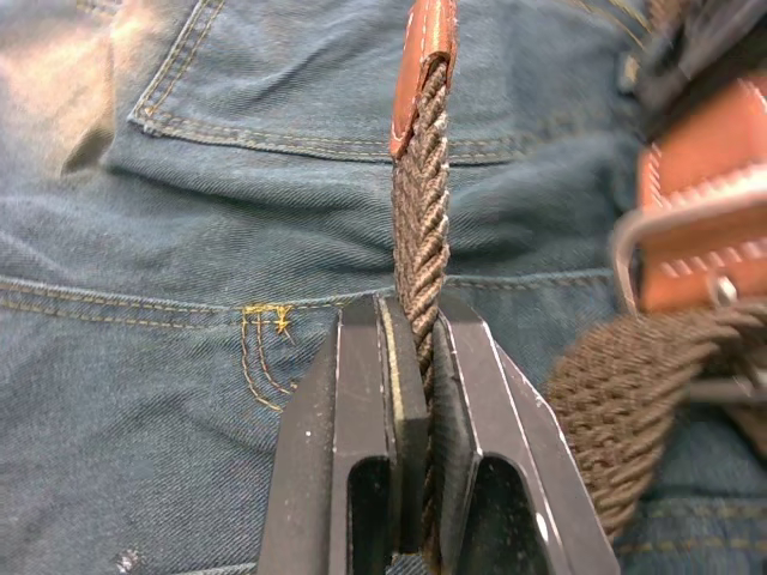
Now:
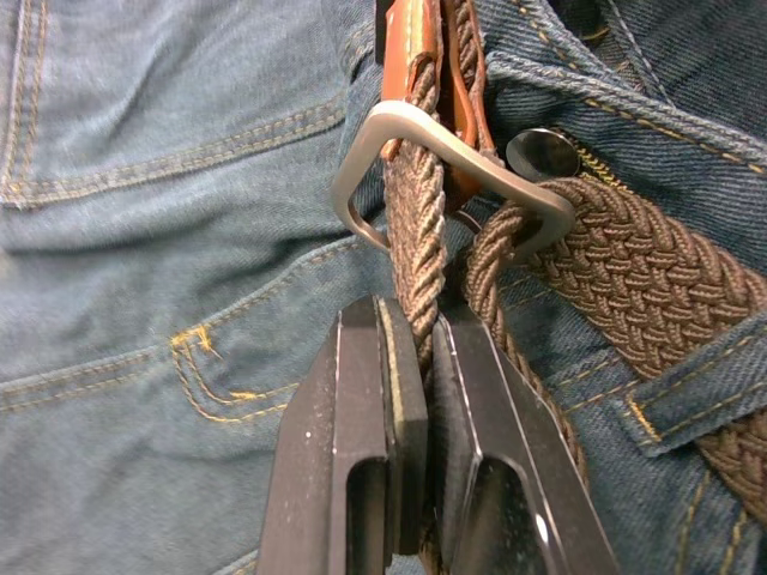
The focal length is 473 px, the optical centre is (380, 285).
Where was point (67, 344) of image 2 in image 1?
[138, 273]
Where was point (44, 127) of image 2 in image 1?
[196, 70]
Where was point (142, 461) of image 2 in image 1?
[166, 419]
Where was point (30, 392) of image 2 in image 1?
[81, 305]
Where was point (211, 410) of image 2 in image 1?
[265, 393]
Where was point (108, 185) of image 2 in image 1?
[236, 141]
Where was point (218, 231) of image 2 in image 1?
[338, 223]
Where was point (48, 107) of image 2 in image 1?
[206, 54]
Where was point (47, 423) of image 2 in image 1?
[83, 342]
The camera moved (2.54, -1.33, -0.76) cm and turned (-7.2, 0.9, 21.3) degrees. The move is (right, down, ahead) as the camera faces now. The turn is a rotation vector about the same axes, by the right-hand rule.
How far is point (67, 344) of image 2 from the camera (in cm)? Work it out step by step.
Same point in image 1: (138, 273)
Lens distortion: small
Corrected for the turn = (138, 273) rotated by (7.2, -0.9, -21.3) degrees = (130, 305)
Parallax in x = 130 − 67 = 63 px
Pixels from centre = 130 − 380 = -250 px
Depth = (focal length × move right − pixels from centre × move ahead) / parallax = (473 × 2.54 − (-250) × (-0.76)) / 63 = (1201.42 − 190) / 63 = 1011.42 / 63 = 16.1 cm
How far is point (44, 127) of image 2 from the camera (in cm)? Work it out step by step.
Same point in image 1: (196, 70)
Lens distortion: small
Corrected for the turn = (196, 70) rotated by (7.2, -0.9, -21.3) degrees = (95, 84)
Parallax in x = 95 − 44 = 51 px
Pixels from centre = 95 − 380 = -285 px
Depth = (focal length × move right − pixels from centre × move ahead) / parallax = (473 × 2.54 − (-285) × (-0.76)) / 51 = (1201.42 − 216.6) / 51 = 984.82 / 51 = 19.3 cm
